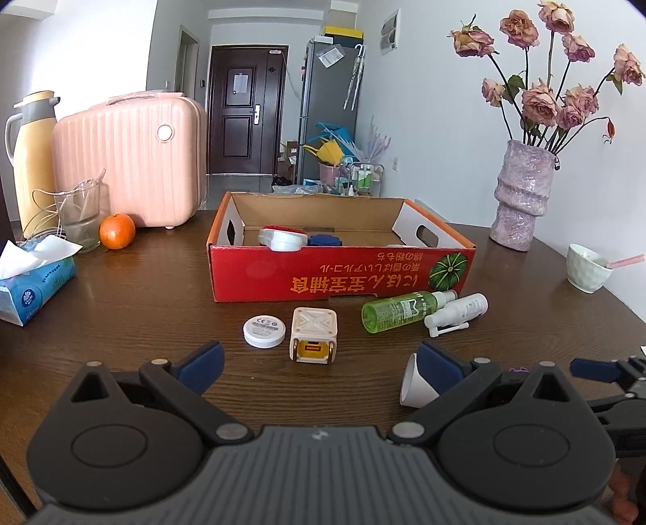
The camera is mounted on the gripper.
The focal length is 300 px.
> Checking: how far is the box near (339,275) from my camera right now? [millimeters] Tell me briefly.
Estimated at 335 mm.
> What's the depth to the cup near (413,383)? [millimeters] Tell me briefly.
Its depth is about 203 mm.
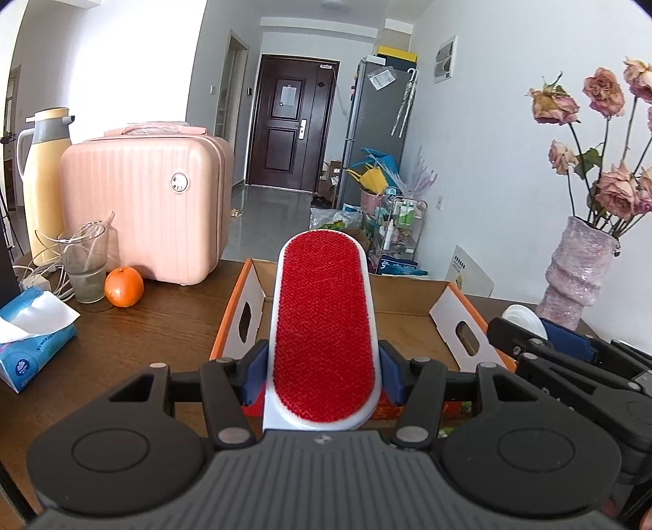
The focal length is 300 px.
> Checking: how far is the pink suitcase near (142,207) from my camera right now? [millimeters] Tell me briefly.
Estimated at 389 mm.
> What's the depth to the open cardboard box near (411,330)? [millimeters] Tell me briefly.
Its depth is about 463 mm.
